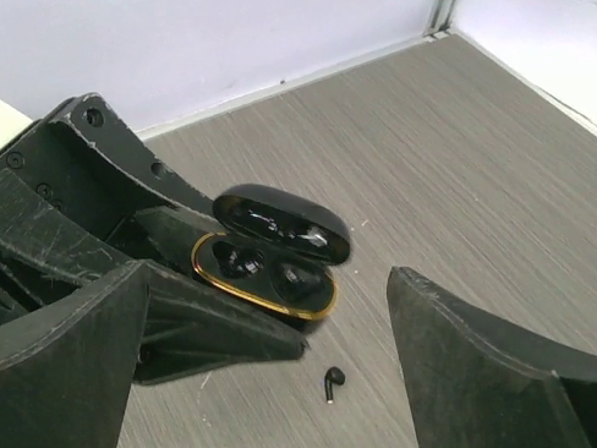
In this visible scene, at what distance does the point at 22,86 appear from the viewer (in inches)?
21.59

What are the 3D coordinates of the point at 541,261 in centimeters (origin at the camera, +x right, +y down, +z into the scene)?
(26.7, 4.1, 53.8)

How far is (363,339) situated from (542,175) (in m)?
0.336

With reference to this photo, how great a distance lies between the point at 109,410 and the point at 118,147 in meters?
0.107

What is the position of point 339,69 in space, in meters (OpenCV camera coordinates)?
(0.063, -0.239, 0.741)

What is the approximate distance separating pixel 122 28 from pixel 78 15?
54 mm

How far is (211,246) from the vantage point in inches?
7.01

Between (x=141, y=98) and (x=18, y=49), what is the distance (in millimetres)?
166

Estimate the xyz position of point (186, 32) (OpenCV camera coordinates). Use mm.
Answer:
(-146, -250, 615)

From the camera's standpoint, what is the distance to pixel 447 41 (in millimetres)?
789

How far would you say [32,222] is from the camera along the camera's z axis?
0.154 meters

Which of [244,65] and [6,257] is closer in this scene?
[6,257]

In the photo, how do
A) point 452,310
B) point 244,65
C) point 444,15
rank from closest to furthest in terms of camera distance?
point 452,310 < point 244,65 < point 444,15

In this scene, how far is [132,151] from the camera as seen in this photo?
7.48 inches

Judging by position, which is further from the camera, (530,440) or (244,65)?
(244,65)

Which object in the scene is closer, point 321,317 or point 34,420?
point 34,420

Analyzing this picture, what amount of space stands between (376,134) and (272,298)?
0.509 metres

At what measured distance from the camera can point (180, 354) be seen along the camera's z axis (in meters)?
0.190

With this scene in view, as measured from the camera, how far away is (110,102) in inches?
24.72

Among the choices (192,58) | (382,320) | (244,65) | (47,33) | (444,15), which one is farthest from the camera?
(444,15)

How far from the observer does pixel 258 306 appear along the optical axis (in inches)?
6.66

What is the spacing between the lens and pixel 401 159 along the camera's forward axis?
617mm

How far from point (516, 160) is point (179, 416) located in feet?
1.668
